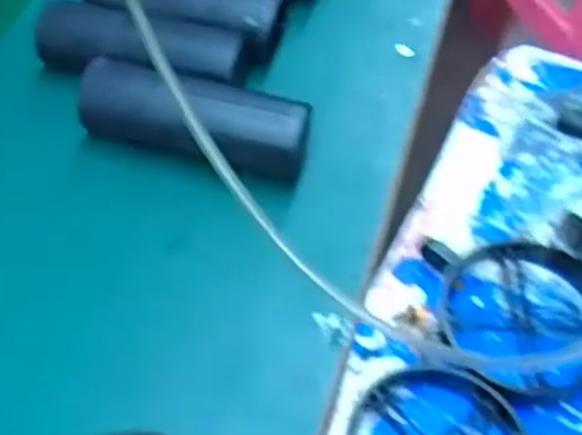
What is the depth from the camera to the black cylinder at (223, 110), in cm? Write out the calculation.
Edges: (79, 93), (306, 146)
Physical size across the view ≈ 17.0 cm
Size in the image = √((306 − 79)² + (146 − 93)²) = 233 px
Focal length ≈ 800 px
Depth = focal length × physical size ÷ size in the image = 800 × 17.0 ÷ 233 = 58.4 cm
